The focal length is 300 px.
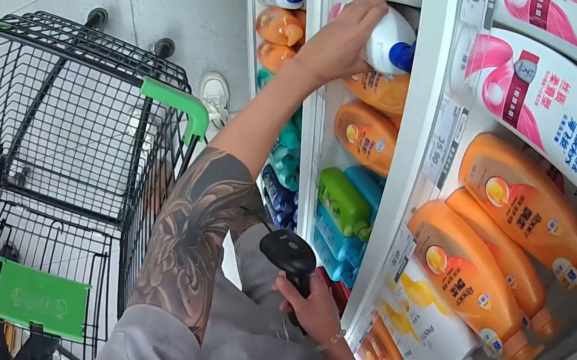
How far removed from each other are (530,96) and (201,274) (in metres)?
0.31

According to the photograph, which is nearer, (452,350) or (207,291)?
(207,291)

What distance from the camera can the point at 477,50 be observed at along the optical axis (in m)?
0.22

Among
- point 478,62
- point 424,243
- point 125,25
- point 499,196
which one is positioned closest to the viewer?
point 478,62

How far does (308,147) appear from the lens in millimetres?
683

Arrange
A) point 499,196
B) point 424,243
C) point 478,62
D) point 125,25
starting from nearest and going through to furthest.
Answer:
point 478,62
point 499,196
point 424,243
point 125,25

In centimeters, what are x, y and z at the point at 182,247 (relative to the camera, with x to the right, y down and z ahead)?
(-8.7, 5.5, 23.0)

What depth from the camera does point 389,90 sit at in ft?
1.45

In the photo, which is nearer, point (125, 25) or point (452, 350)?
point (452, 350)

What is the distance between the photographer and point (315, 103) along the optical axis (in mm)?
609

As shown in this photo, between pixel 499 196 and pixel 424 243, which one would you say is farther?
pixel 424 243

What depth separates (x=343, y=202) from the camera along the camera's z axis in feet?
2.10

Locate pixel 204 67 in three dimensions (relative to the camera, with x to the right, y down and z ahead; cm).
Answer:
(-28.7, -39.8, 95.8)

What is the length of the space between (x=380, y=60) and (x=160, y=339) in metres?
0.39

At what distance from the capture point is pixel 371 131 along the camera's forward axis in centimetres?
54.7

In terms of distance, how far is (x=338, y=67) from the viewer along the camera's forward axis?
36.6 centimetres

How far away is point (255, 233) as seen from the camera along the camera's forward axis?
646 mm

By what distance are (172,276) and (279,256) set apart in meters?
0.24

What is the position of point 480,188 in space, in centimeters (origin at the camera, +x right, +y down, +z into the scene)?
(25.0, 0.5, 33.1)

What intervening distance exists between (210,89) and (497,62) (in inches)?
36.15

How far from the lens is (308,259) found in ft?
1.39

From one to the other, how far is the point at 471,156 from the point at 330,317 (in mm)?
306

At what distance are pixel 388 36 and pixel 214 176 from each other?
28.1cm
